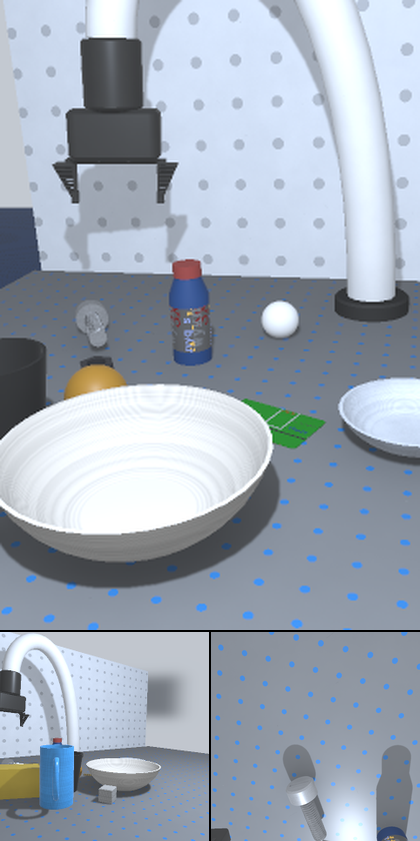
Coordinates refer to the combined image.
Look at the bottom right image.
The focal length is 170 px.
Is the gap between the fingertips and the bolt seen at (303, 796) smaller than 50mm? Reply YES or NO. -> NO.
